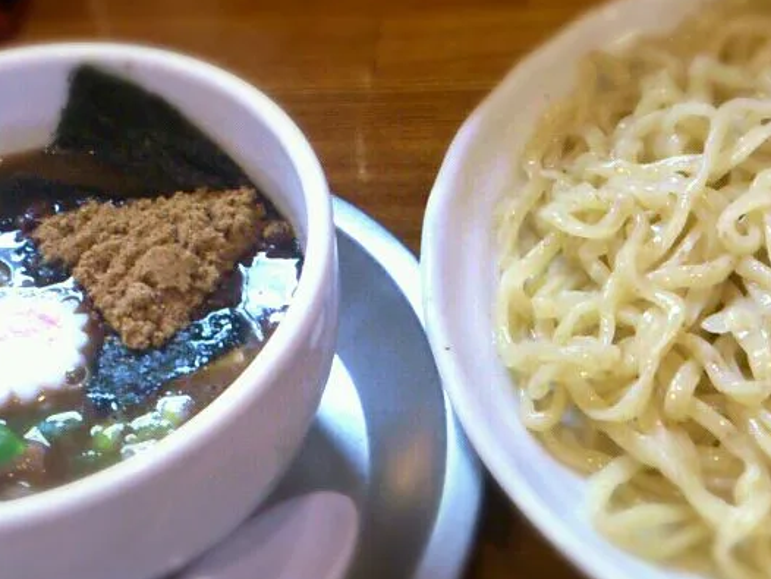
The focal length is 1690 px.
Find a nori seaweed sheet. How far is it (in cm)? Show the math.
Location: (153, 173)
Opposite edges: (109, 74), (159, 390)
Apparent span = sqrt((159 - 109)**2 + (390 - 74)**2) = 320 px
Real span ~ 8.1 cm
Depth = focal length * real span / apparent span = 1690 * 8.1 / 320 = 42.8 cm
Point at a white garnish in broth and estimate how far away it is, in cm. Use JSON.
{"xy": [13, 348], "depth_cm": 38.9}
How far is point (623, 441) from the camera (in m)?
0.41
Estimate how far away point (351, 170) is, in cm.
52.6
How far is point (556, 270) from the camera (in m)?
0.47
